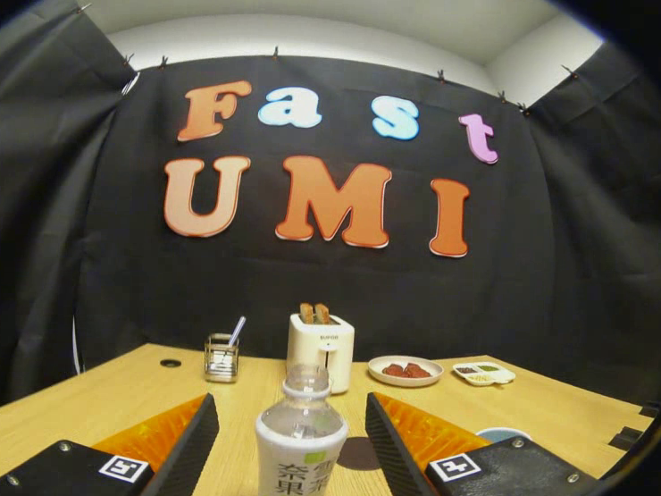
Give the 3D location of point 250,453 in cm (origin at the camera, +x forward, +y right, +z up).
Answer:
(29.0, -9.9, -31.7)

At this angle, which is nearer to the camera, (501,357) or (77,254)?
(77,254)

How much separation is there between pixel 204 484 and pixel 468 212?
3.632ft

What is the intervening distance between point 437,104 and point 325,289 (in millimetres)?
1008

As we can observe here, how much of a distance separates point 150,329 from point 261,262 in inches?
17.58

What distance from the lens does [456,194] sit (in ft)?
3.195

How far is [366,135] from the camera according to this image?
37.35 inches

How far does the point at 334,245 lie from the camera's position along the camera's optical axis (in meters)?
0.861

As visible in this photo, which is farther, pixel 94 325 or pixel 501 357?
pixel 501 357

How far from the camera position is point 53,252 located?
57.5 cm

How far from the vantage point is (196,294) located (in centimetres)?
80.0

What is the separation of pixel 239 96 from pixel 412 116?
654 mm

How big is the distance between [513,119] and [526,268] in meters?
0.913

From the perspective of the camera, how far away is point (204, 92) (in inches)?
35.82

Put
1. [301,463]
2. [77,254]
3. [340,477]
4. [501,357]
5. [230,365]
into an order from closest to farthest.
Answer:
[301,463], [340,477], [230,365], [77,254], [501,357]

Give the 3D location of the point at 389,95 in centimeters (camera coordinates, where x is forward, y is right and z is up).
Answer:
(102.2, 25.5, 71.3)

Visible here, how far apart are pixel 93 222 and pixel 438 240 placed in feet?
3.805

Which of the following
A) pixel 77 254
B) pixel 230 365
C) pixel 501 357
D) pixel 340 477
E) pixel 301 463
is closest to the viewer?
pixel 301 463

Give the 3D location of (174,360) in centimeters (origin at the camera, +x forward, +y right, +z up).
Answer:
(59.0, -37.6, -31.1)

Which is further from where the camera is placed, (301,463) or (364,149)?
(364,149)

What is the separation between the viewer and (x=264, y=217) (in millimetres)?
846

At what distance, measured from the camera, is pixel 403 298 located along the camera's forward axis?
87.7cm

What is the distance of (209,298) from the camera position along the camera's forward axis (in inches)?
31.57
